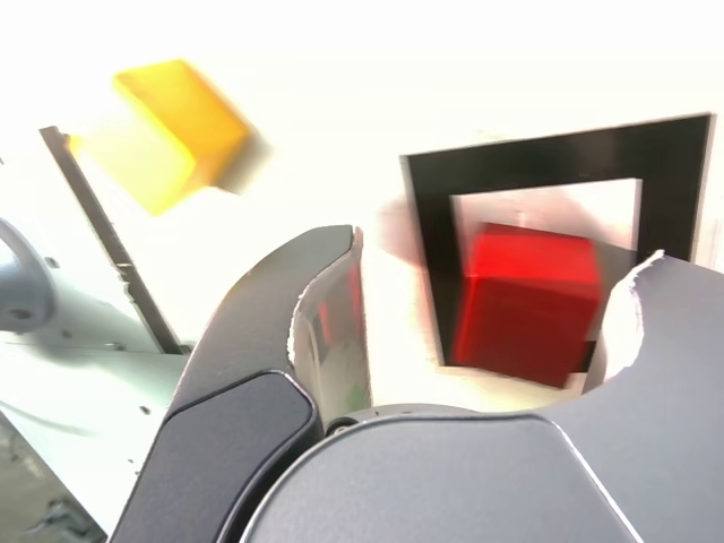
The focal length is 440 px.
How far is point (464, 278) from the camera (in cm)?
18.9
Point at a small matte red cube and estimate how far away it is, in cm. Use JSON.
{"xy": [532, 291], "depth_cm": 13.7}
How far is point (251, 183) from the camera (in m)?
0.20
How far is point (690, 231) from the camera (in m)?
0.15
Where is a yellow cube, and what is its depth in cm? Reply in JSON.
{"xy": [170, 138], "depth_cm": 15.2}
